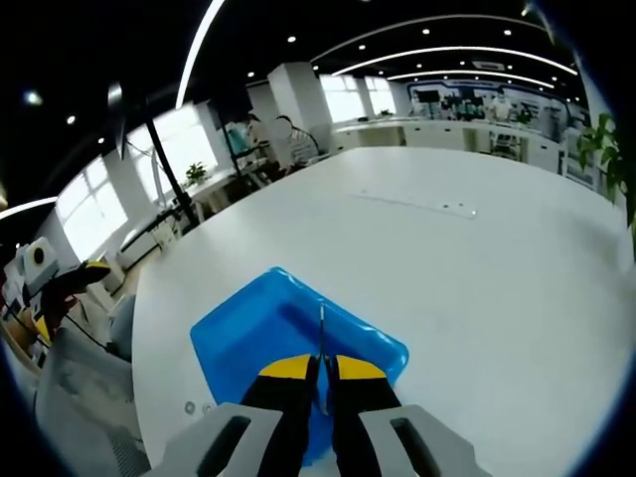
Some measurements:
The scene depth at the shallow blue plastic container seen at column 249, row 327 is 219 millimetres.
The distance of the spot at pixel column 488, row 243 from the spot at pixel column 154, row 357 is about 521 millimetres.
From the viewpoint of this photo, the spot at pixel column 488, row 243 is 229 millimetres away.
The straight-line distance between the spot at pixel column 461, row 388 and the shallow blue plastic container seen at column 249, row 327 is 221 millimetres.
Of the spot at pixel column 453, row 98 and the spot at pixel column 154, row 357, the lower depth value goes to the spot at pixel column 154, row 357.
